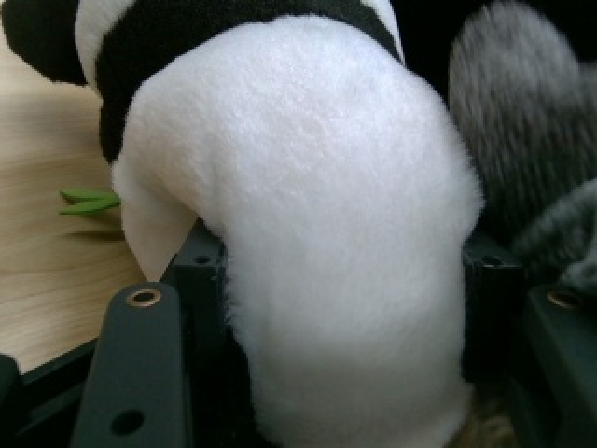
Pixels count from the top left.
The camera sees the panda near (340, 280) at a depth of 2.9 inches.
The distance from the camera to pixel (458, 176) is 3.3 inches.
The depth of pixel (269, 361) is 3.0 inches.
The image puts pixel (174, 213) at a depth of 3.8 inches.
The camera sees pixel (400, 196) at a depth of 3.1 inches.
